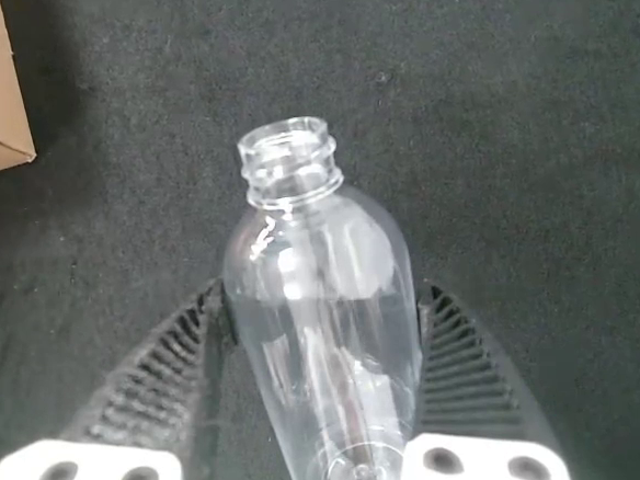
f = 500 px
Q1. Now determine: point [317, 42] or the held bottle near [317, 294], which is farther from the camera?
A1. Point [317, 42]

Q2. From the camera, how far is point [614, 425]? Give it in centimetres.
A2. Approximately 20.4 centimetres

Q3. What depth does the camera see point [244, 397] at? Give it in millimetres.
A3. Approximately 206 millimetres

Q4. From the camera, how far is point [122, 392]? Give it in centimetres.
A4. Approximately 9.3 centimetres

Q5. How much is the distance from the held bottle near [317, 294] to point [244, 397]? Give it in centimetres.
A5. Approximately 10.9 centimetres

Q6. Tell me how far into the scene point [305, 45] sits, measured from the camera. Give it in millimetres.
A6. Approximately 221 millimetres

